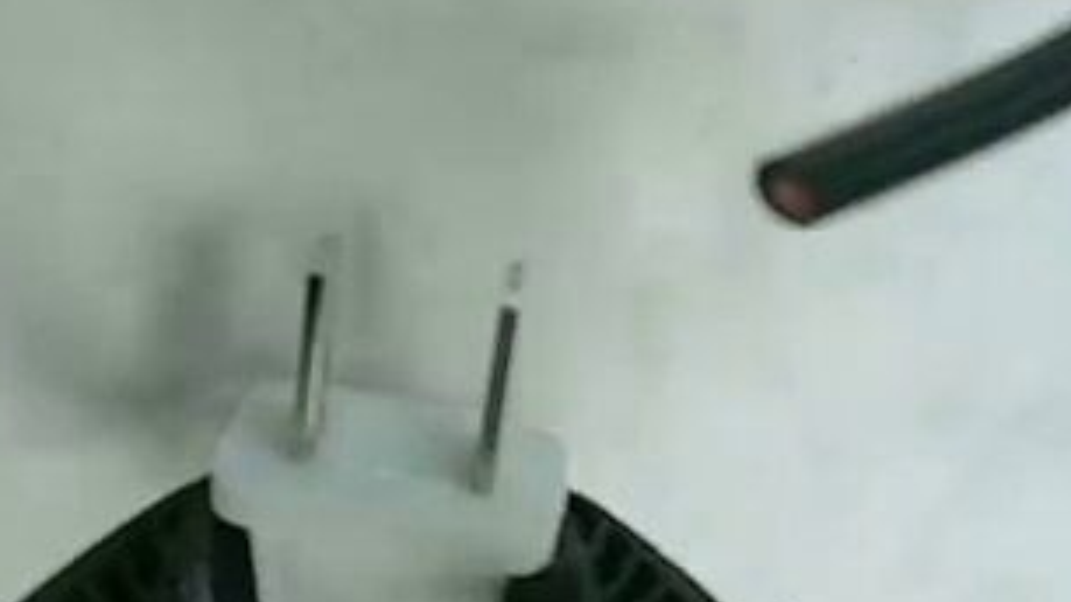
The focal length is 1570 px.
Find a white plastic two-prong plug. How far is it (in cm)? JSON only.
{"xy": [390, 516], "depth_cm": 11.3}
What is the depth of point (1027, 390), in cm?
11.9
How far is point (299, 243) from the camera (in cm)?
11.6
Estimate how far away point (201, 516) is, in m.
0.118
